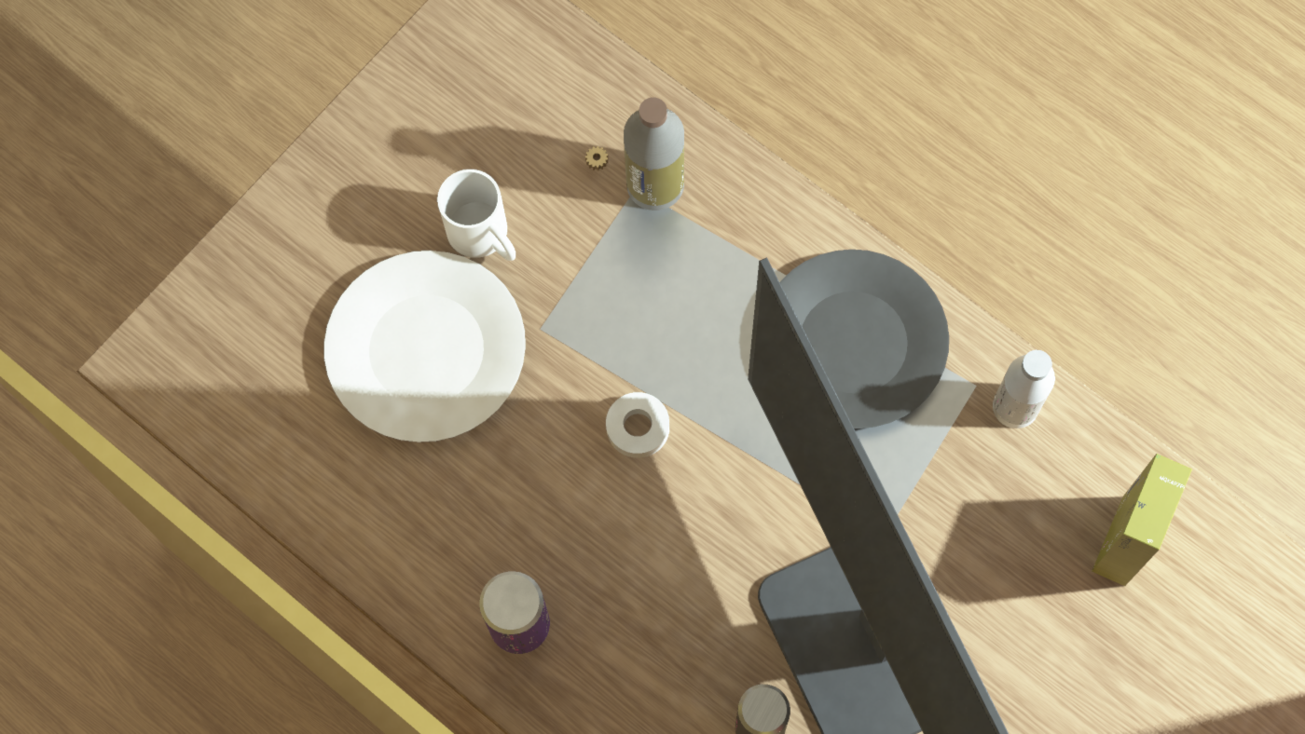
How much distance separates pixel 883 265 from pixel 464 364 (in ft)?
1.594

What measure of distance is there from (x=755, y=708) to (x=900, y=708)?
0.202m

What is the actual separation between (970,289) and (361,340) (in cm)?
107.6

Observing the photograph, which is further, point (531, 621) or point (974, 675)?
point (531, 621)

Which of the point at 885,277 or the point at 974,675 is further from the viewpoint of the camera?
the point at 885,277

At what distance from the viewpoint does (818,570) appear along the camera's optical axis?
2.353 meters

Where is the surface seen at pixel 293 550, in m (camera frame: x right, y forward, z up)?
(-0.394, 2.379, -0.201)

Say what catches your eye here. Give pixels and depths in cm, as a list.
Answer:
- can [515,612]: 223.1 cm
- plate [424,346]: 244.5 cm

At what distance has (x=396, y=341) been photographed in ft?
8.027

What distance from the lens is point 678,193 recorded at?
247.8 centimetres

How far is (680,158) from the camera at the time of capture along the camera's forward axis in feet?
7.860

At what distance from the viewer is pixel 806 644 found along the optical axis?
2.329 meters

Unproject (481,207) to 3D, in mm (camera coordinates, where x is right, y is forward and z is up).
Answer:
(-197, 2495, 184)

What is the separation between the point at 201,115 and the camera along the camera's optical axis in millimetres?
3267

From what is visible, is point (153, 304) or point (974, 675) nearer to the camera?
point (974, 675)

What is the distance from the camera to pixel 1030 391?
7.532 feet

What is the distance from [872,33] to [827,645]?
1265mm

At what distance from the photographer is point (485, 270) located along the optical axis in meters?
2.455
